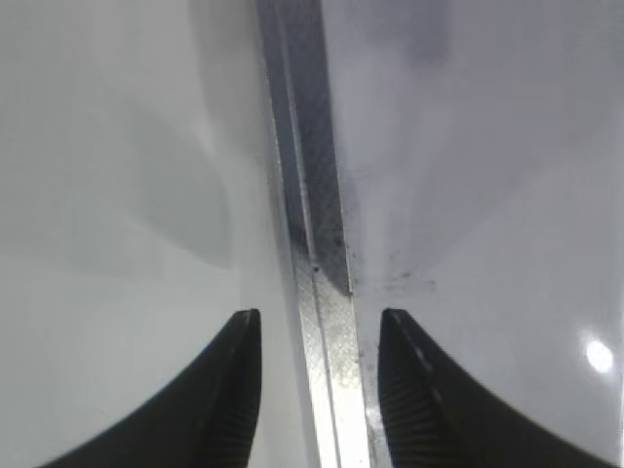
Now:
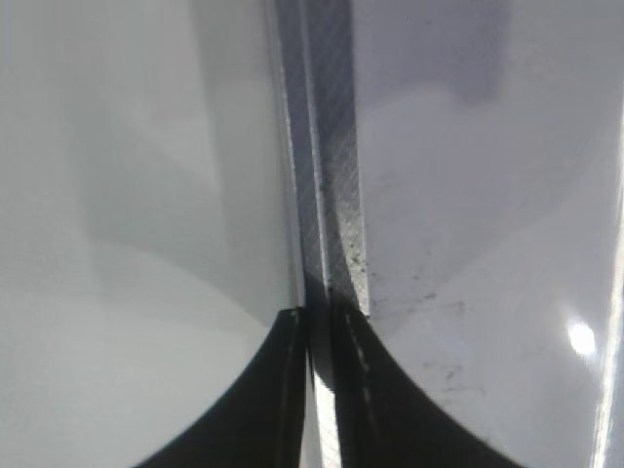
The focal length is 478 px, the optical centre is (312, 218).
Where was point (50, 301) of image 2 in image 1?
[84, 275]
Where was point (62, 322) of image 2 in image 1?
[94, 294]
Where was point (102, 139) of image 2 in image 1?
[130, 136]
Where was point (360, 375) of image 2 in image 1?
on the gripper
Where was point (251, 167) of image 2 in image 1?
[254, 158]
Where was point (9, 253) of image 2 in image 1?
[51, 233]
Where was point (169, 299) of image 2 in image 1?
[185, 274]
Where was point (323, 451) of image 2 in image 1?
[321, 414]
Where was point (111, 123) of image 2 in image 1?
[138, 122]
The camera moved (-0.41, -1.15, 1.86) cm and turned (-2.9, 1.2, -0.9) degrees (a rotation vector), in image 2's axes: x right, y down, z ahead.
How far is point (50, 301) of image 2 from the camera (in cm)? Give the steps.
In image 1: (84, 275)
Lens distortion: small
Corrected for the turn = (84, 275) rotated by (2.9, -1.2, 0.9) degrees = (72, 247)
Disparity in y = 247 − 301 = -54 px
Pixels from centre = 247 − 218 = 29 px
Depth = (focal length × move down − pixels from centre × move ahead) ÷ disparity = (478 × (-1.15) − 29 × 1.86) ÷ (-54) = (-549.7 − 53.94) ÷ (-54) = -603.64 ÷ (-54) = 11.2 cm
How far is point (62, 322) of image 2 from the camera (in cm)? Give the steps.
In image 1: (94, 294)
Lens distortion: small
Corrected for the turn = (94, 294) rotated by (2.9, -1.2, 0.9) degrees = (82, 266)
Disparity in y = 266 − 322 = -56 px
Pixels from centre = 266 − 218 = 48 px
Depth = (focal length × move down − pixels from centre × move ahead) ÷ disparity = (478 × (-1.15) − 48 × 1.86) ÷ (-56) = (-549.7 − 89.28) ÷ (-56) = -638.98 ÷ (-56) = 11.4 cm
